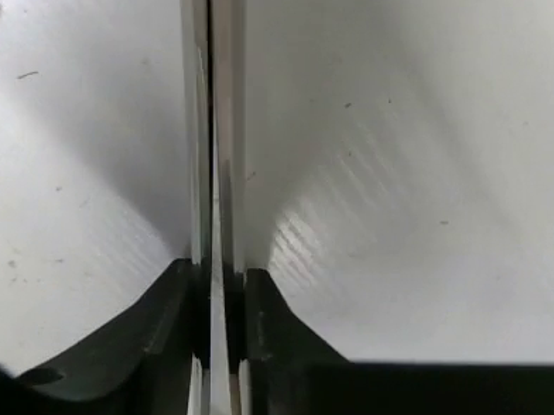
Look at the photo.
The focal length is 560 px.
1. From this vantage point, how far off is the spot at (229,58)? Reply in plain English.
From the viewpoint of this photo, the spot at (229,58) is 11.2 cm away.
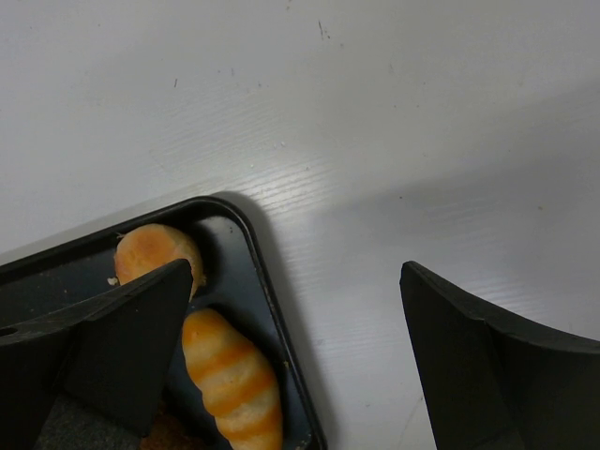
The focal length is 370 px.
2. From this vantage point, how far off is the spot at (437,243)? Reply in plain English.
From the viewpoint of this photo, the spot at (437,243) is 25.8 cm away.
